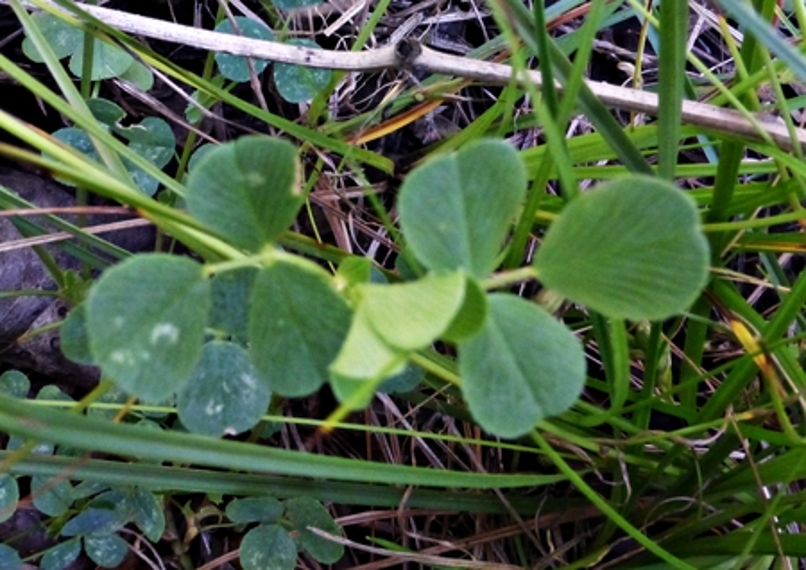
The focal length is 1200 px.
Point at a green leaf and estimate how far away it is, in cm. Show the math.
Pixel: (627, 250)
Endpoints: (538, 253), (706, 248)
Size in pixels = √((706 - 538)² + (253 - 248)²) = 168 px
Actual size ≈ 1.9 cm
Depth = focal length × actual size / size in pixels = 1200 × 1.9 / 168 = 13.6 cm
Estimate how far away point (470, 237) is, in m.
0.134
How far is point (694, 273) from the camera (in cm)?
13.3
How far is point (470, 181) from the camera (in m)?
0.133
